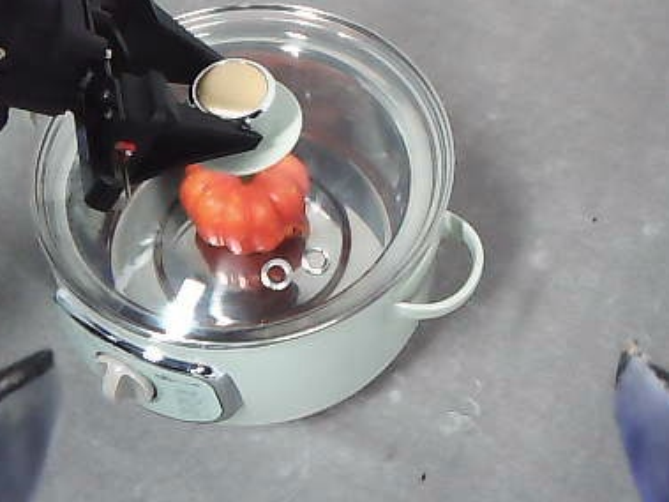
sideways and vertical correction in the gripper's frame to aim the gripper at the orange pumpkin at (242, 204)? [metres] left: 0.058, then down: 0.092
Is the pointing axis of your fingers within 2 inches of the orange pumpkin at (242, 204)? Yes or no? No.
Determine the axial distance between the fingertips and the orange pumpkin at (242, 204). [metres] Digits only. 0.332
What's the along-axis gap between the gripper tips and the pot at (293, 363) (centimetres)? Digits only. 25.5
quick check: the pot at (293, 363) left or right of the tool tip left
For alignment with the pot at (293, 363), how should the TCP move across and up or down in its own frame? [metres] left: 0.024, then down: 0.155
